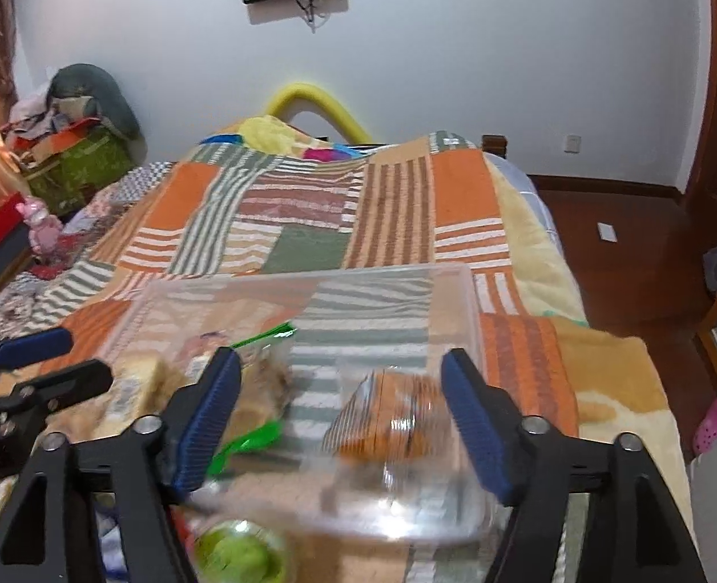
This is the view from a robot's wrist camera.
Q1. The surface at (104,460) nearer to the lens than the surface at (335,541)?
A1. Yes

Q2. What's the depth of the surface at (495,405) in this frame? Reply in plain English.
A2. Roughly 8.8 cm from the viewpoint.

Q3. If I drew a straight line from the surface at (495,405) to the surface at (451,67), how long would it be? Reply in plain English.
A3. Estimated: 150.7 cm.

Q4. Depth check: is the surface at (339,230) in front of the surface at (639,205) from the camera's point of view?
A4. Yes

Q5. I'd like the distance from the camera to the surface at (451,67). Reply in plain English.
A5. Close to 120.4 cm.

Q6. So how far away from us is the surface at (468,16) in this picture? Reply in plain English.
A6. Its depth is about 103.5 cm.

